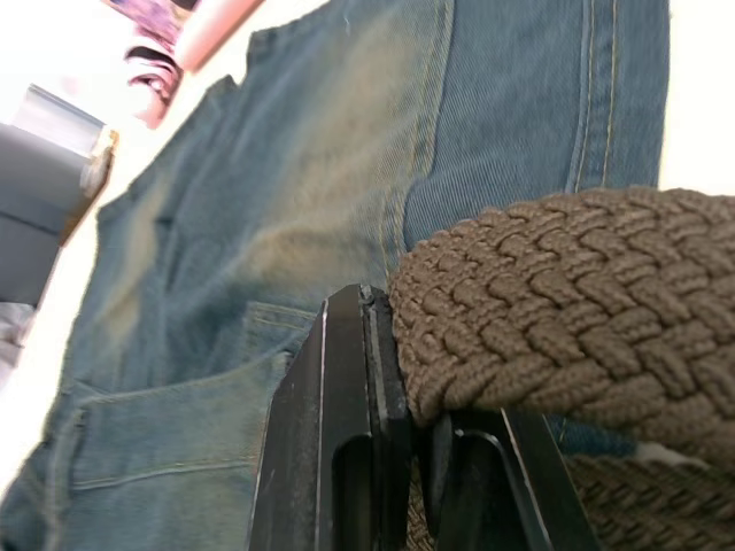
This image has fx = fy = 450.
Question: Is it the case that the braid at [550, 299] lies farther from the camera than the surface at [103, 502]? (yes/no)
Answer: No.

Question: What's the z-distance of the surface at [92, 355] from the camera? Report lengths in mm. Digits only.
Answer: 410

Question: The surface at [498, 431] — depth? Report lengths in mm. Digits only.
Answer: 57

Question: Which has more distance from the camera: the surface at [479, 187] or the surface at [226, 390]?
Answer: surface at [226, 390]

Question: Please tell me the depth of the surface at [269, 357] as seen from the camera. Report lengths in mm. Digits only.
Answer: 193

